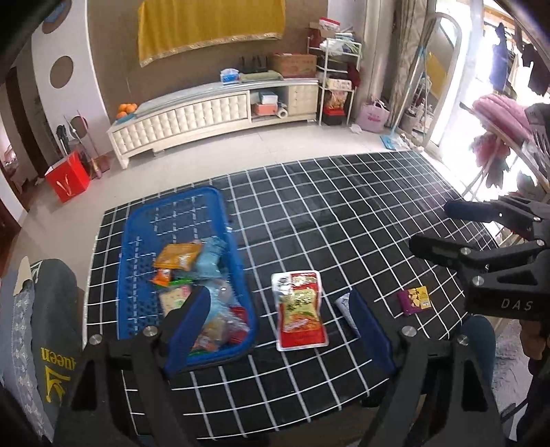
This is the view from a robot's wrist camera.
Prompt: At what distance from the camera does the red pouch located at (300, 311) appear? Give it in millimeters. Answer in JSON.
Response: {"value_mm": 312}

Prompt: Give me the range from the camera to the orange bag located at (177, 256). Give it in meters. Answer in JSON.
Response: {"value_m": 0.331}

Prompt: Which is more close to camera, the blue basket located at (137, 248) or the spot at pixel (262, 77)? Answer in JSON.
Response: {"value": "blue basket located at (137, 248)"}

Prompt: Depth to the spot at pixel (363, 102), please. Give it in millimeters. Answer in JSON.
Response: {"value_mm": 1532}

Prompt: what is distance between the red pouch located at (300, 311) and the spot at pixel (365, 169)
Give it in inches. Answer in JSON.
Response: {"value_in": 18.1}

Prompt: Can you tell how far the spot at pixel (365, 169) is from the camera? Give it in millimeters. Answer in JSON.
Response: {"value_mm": 570}

